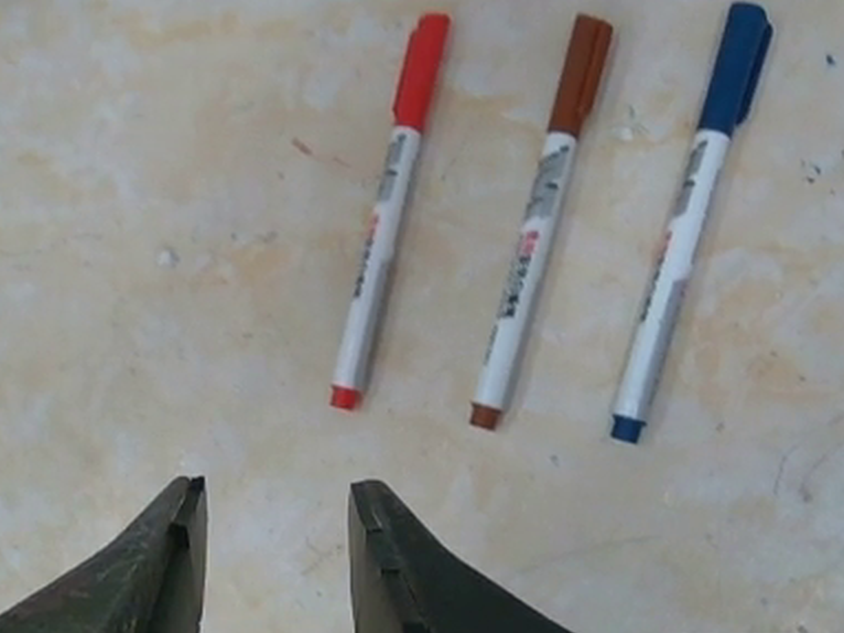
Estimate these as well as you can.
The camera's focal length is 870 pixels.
How much approach distance remains between the fingertips and the red-capped pen at column 430, row 31 (cm)? 20.5 cm
Estimate the camera's range to the blue-capped pen at column 745, row 43. I need it in cm. 26.5 cm
How far must I translate sideways so my jaws align with the red-capped pen at column 430, row 31 (cm)? 4.9 cm to the right
fingertips to the brown-capped pen at column 589, row 47 under 38 cm? (yes/no) yes
Would the gripper have to move left or right to meet the blue-capped pen at column 745, row 43? right
